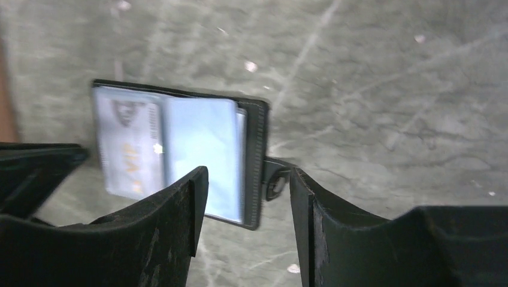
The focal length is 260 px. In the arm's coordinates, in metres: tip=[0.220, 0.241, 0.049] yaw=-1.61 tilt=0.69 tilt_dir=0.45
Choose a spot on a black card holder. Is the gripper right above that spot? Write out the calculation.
Black card holder: at (267, 170)
Spot straight below the gripper: (271, 154)
Offset right in the image: about -0.003 m
Offset up in the image: about -0.012 m
Image right, in the arm's axes = (cos(yaw), sin(yaw)) = (cos(-1.61), sin(-1.61)) = (-0.039, -0.999)
Image up, in the arm's axes = (-sin(yaw), cos(yaw)) = (0.999, -0.039)
Move = offset right * image right + offset up * image up = -0.003 * (-0.039, -0.999) + (-0.012) * (0.999, -0.039) = (-0.012, 0.003) m
Goal = tip + move = (0.220, 0.241) + (-0.012, 0.003) = (0.208, 0.244) m
Length of the move = sqrt((-0.012)^2 + 0.003^2) = 0.012 m
Lined up (within 0.02 m)? 0.012 < 0.02, so yes
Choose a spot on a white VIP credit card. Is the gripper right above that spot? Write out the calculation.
White VIP credit card: at (129, 134)
Spot straight below the gripper: (271, 154)
Offset right in the image: about -0.116 m
Offset up in the image: about 0.008 m
Image right, in the arm's axes = (cos(yaw), sin(yaw)) = (cos(-1.61), sin(-1.61)) = (-0.039, -0.999)
Image up, in the arm's axes = (-sin(yaw), cos(yaw)) = (0.999, -0.039)
Move = offset right * image right + offset up * image up = -0.116 * (-0.039, -0.999) + 0.008 * (0.999, -0.039) = (0.013, 0.116) m
Goal = tip + move = (0.220, 0.241) + (0.013, 0.116) = (0.233, 0.357) m
Length of the move = sqrt(0.013^2 + 0.116^2) = 0.117 m
Lined up (within 0.02 m)? 0.117 >= 0.02, so no
